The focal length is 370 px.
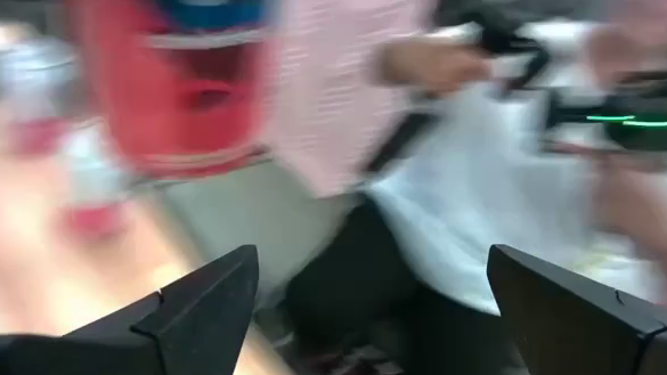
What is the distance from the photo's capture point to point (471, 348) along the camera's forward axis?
0.696m

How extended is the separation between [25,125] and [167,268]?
258mm

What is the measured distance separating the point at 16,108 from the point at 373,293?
1.987 feet

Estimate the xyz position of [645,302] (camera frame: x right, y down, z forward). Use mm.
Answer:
(59, 22, 67)

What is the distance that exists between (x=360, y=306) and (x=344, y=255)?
10.2cm

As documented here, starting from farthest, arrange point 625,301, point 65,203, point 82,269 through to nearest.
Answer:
point 65,203 > point 82,269 > point 625,301

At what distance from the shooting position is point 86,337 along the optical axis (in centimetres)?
5.6

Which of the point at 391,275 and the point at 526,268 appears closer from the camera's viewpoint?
the point at 526,268

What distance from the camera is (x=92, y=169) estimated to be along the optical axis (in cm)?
37.6

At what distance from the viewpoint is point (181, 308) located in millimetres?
67

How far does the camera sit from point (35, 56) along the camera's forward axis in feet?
1.401

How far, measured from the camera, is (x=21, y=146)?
46.0 cm

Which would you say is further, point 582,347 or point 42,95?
point 42,95

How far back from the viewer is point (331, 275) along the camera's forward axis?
2.399 feet

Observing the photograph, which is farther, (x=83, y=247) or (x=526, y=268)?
(x=83, y=247)

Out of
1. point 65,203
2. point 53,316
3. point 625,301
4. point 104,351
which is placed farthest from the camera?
point 65,203

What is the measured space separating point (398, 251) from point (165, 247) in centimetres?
43.0

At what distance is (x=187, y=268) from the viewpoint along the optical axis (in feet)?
1.465

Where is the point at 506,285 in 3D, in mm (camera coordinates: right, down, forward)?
(46, 26, 95)

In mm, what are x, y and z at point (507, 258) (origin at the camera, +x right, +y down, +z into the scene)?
(46, 18, 95)

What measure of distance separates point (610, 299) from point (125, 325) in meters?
0.089

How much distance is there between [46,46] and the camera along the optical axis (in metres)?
0.429
